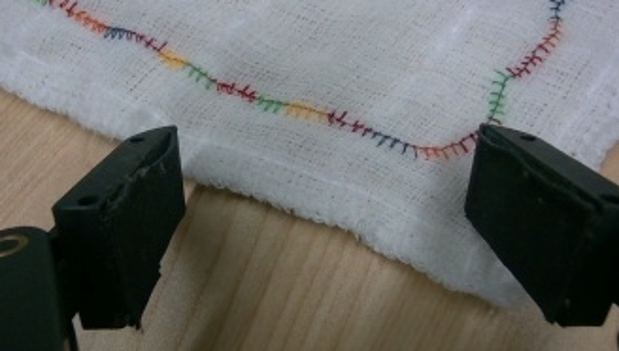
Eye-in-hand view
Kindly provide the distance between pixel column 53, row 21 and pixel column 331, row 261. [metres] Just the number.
0.113
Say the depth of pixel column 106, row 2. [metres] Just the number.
0.128
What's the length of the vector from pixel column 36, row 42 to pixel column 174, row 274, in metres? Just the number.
0.087
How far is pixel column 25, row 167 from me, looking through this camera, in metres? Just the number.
0.112
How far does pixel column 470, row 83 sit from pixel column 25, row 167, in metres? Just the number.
0.130
